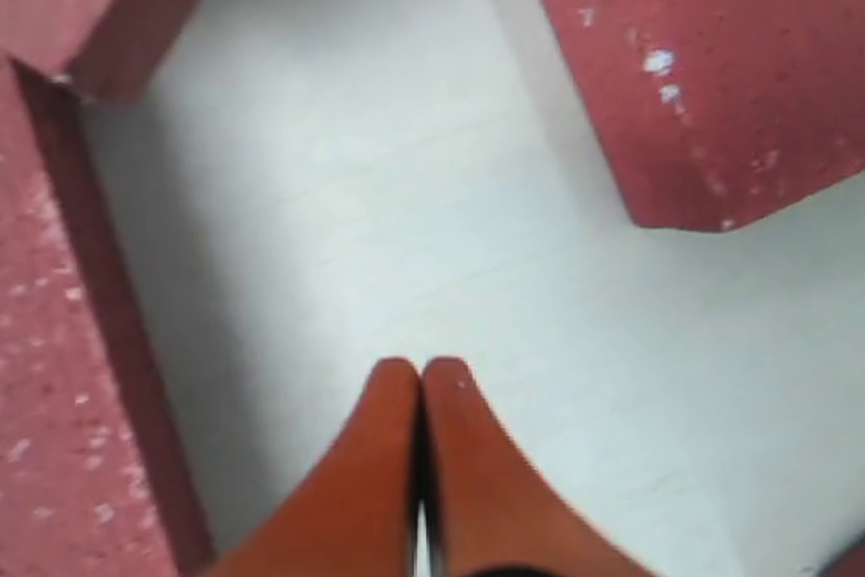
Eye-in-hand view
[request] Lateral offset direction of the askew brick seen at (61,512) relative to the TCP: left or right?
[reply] left
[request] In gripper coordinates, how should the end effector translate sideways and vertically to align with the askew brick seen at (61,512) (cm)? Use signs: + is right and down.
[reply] [-7.3, 4.0]
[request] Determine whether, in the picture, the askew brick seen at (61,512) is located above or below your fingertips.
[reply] below
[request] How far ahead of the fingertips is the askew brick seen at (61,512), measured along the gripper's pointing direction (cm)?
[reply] 2.5
